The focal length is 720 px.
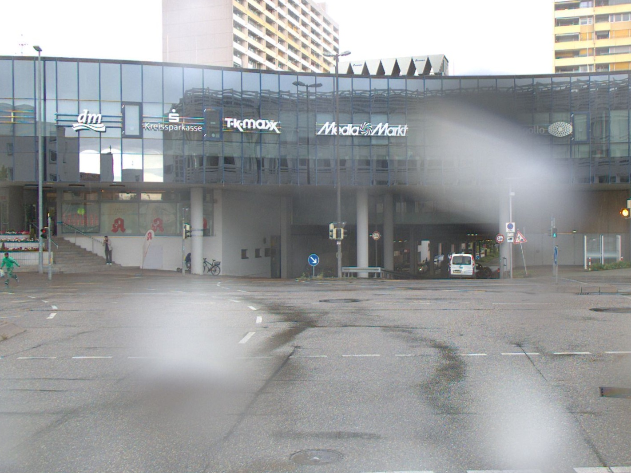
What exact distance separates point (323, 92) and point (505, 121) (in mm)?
12185

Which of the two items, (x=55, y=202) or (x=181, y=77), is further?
(x=55, y=202)

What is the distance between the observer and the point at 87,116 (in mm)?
42714

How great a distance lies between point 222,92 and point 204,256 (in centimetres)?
1029

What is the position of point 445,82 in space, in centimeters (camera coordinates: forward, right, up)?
(4722, 866, 980)

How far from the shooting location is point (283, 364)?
8788mm

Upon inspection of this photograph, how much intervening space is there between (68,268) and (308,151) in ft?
53.2

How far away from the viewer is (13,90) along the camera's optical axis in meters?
42.4

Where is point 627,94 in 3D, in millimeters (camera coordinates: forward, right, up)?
(45289, 20149, 8750)

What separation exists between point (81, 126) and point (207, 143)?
23.8 feet

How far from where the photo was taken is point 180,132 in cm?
4410

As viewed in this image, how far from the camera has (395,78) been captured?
4704cm

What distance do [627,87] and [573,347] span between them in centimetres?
4072

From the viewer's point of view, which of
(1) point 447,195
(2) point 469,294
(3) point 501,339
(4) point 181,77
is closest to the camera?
(3) point 501,339

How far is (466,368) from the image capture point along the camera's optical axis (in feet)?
27.8

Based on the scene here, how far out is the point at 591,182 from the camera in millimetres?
45999

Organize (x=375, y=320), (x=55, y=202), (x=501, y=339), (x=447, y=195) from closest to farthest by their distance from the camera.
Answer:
1. (x=501, y=339)
2. (x=375, y=320)
3. (x=55, y=202)
4. (x=447, y=195)

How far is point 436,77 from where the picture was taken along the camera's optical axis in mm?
47122

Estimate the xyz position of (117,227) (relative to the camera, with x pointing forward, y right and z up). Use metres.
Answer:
(48.27, -13.13, 0.55)

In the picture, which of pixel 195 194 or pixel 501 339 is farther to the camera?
pixel 195 194

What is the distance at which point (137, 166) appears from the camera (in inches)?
1710

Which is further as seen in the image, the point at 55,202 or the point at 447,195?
the point at 447,195

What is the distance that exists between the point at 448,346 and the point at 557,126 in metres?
39.6
